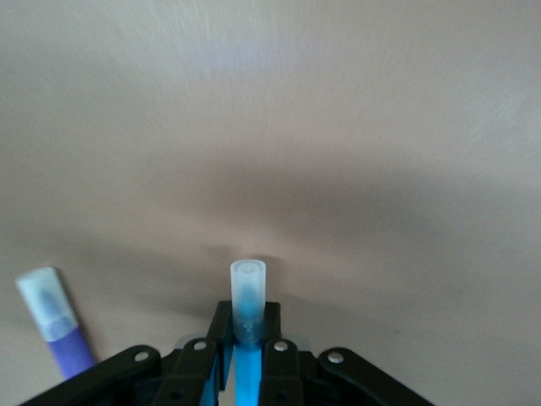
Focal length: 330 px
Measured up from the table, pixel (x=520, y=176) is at 0.0 in.
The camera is 5.9 in above the table.
